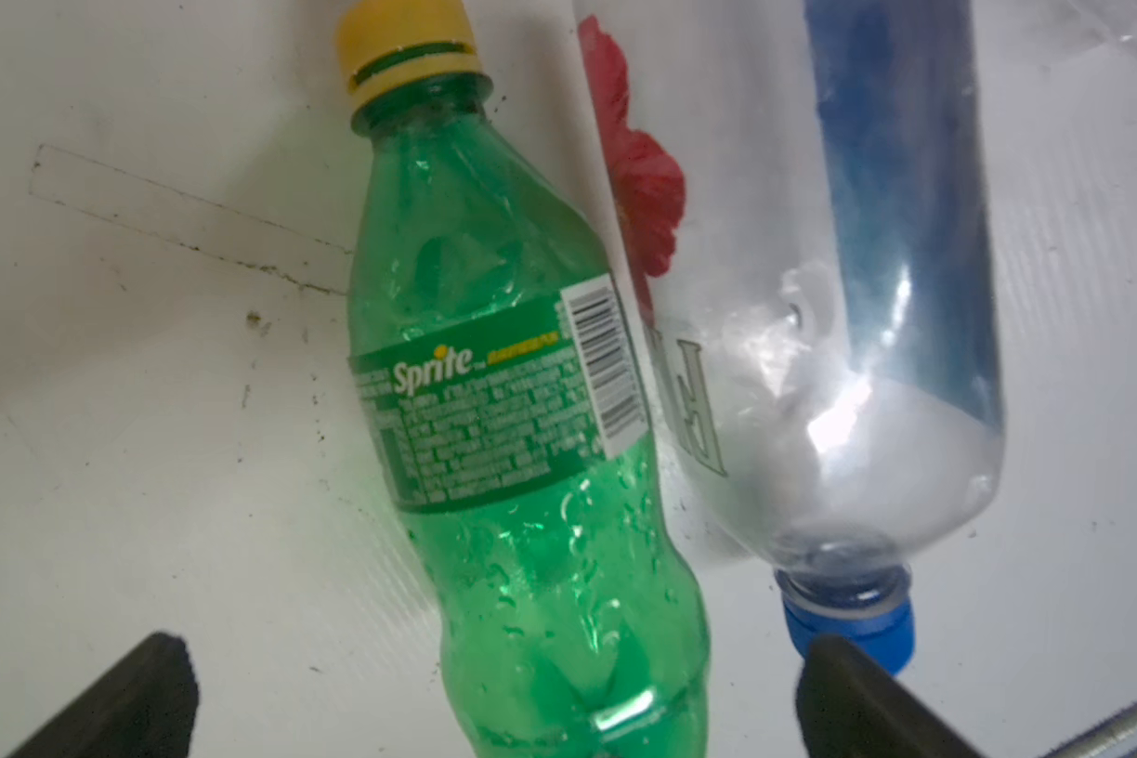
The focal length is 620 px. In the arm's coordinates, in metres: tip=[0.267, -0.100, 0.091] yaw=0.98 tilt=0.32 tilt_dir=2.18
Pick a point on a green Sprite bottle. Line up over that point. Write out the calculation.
Green Sprite bottle: pixel (506, 437)
Where the gripper would land: (477, 579)
Offset right in the image ≈ 0.005 m
Offset up in the image ≈ 0.027 m
Image right, in the arm's axes = (cos(yaw), sin(yaw)) = (cos(0.98), sin(0.98)) = (0.557, 0.830)
Image up, in the arm's axes = (-sin(yaw), cos(yaw)) = (-0.830, 0.557)
Move = offset right × image right + offset up × image up = 0.005 × (0.557, 0.830) + 0.027 × (-0.830, 0.557) = (-0.020, 0.019) m
New position = tip + move = (0.267, -0.100) + (-0.020, 0.019) = (0.247, -0.081) m
Length of the move = √((-0.020)² + 0.019²) = 0.028 m
Lined up to begin with (within 0.02 m)? 0.028 ≥ 0.02, so no
